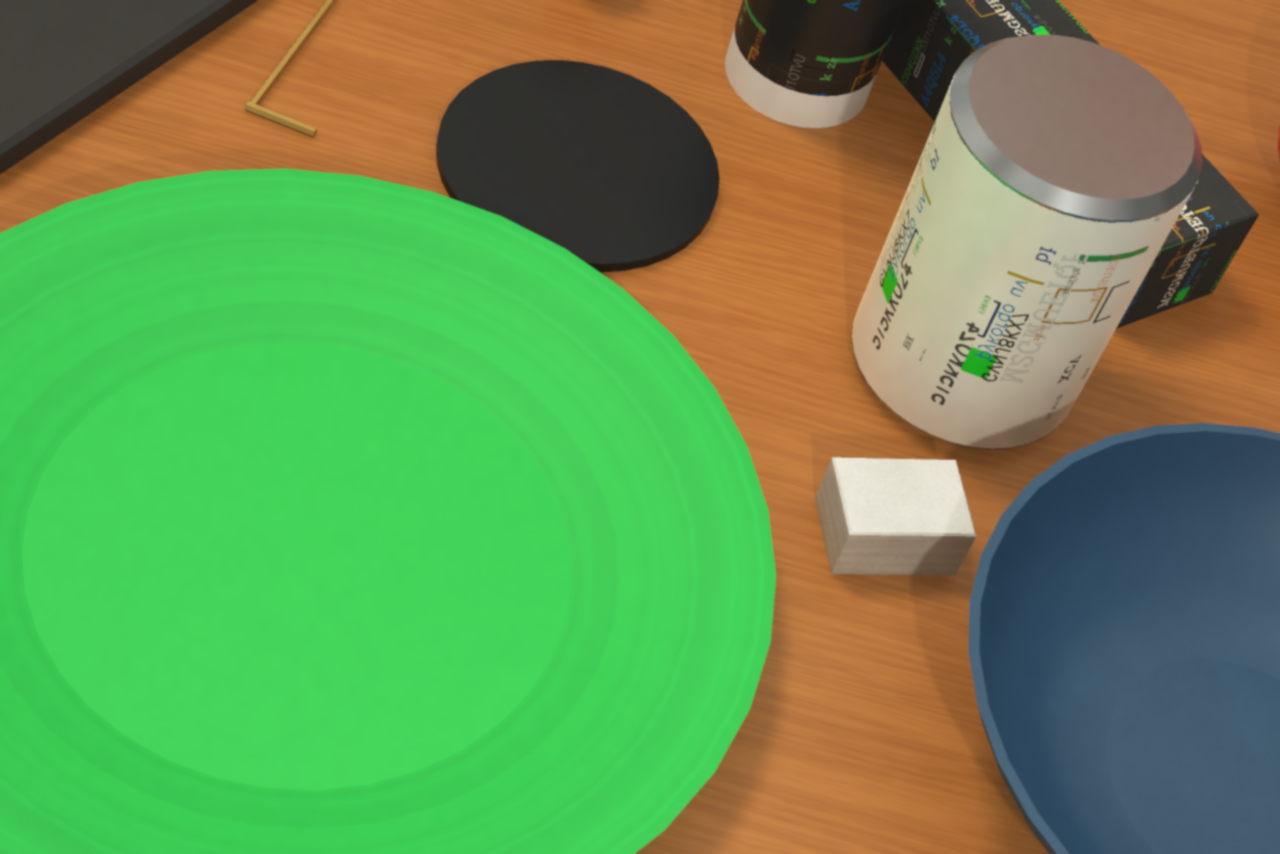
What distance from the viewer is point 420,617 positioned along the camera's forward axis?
0.576 m

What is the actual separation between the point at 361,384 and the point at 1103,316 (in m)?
0.216

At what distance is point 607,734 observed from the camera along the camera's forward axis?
55.5 cm

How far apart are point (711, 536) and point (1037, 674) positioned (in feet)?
0.322

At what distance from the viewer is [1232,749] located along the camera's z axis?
1.975 feet

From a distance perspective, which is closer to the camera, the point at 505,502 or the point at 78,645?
the point at 78,645

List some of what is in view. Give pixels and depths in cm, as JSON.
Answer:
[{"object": "coaster", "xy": [581, 160], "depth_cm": 69.9}, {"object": "block", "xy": [894, 516], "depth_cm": 60.9}]

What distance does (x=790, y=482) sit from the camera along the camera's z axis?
2.088ft

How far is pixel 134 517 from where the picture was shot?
0.578 metres

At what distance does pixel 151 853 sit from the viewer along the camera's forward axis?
0.508m

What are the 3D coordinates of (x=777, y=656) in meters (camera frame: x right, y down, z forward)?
(0.038, 0.064, 0.596)

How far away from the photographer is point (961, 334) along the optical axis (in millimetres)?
620

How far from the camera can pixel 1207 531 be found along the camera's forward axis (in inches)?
24.73

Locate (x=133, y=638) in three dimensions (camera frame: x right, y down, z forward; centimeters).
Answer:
(-13.2, 5.5, 55.5)

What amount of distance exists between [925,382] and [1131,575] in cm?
8.3

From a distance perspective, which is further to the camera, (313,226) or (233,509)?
(313,226)

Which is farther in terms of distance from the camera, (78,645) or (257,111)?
(257,111)

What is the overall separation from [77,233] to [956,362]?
0.850 ft
